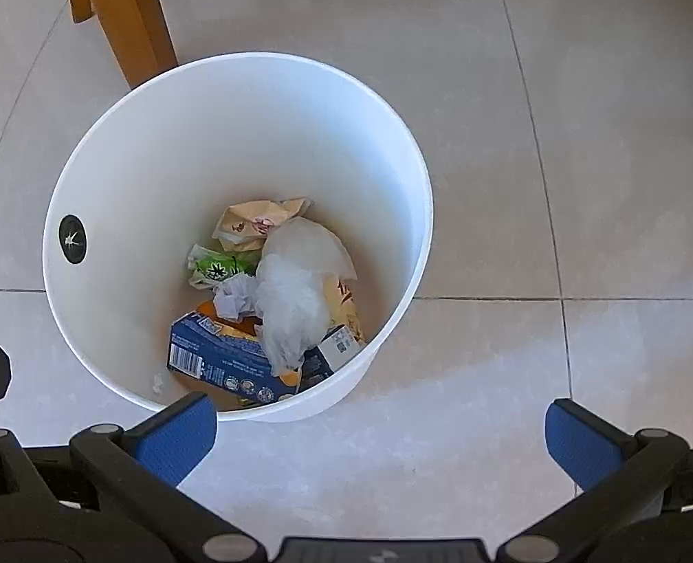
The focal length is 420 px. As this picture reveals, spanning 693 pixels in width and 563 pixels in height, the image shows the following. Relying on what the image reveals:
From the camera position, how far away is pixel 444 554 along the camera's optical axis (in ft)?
0.178

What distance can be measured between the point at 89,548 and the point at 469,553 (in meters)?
0.062

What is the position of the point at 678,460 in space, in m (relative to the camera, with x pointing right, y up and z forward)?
(0.071, -0.041, 0.066)

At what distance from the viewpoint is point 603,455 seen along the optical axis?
0.089 meters

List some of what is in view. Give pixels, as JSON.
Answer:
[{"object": "green wrapper", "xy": [216, 268]}, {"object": "beige paper wrapper", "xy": [256, 215]}, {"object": "crumpled clear plastic bag", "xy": [292, 297]}, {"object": "blue carton", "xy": [223, 357]}, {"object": "white bucket", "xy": [139, 139]}]

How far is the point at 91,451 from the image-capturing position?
0.266 ft

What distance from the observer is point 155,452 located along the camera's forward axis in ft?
0.328

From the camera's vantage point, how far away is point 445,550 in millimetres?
55

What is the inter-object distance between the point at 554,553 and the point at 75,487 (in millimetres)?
101

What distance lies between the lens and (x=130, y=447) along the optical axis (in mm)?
92

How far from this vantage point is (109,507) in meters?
0.072

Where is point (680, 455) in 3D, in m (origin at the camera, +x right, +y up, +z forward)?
(0.072, -0.040, 0.067)

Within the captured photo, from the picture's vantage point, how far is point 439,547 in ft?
0.184
